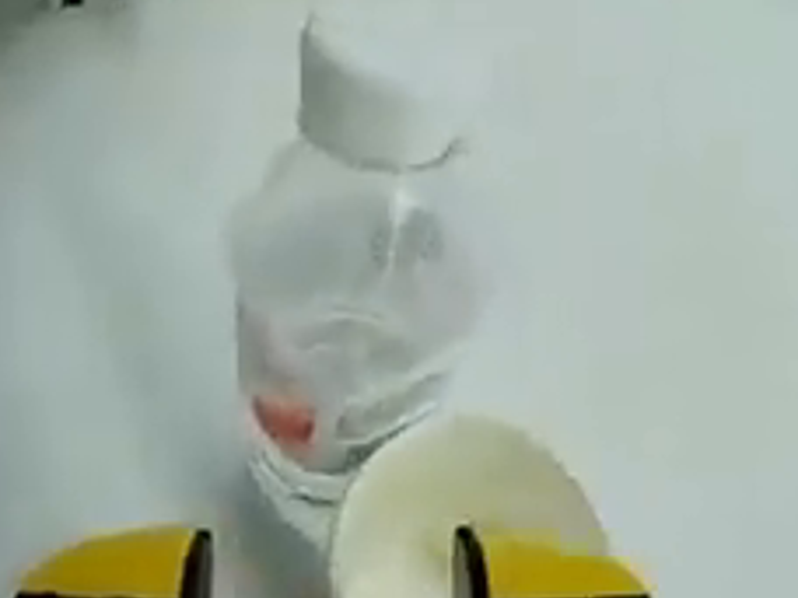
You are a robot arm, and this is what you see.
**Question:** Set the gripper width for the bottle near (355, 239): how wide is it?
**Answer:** ~5.4 cm

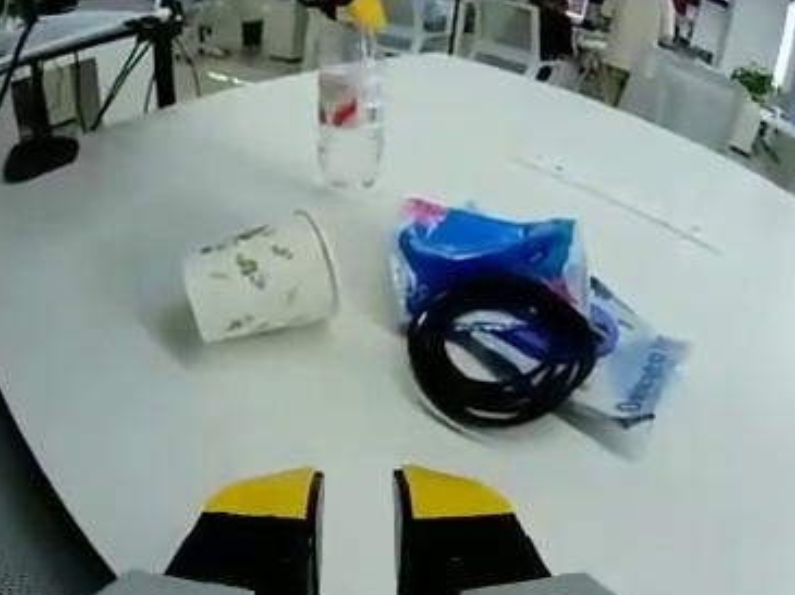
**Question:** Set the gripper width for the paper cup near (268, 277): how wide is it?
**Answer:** ~5.7 cm

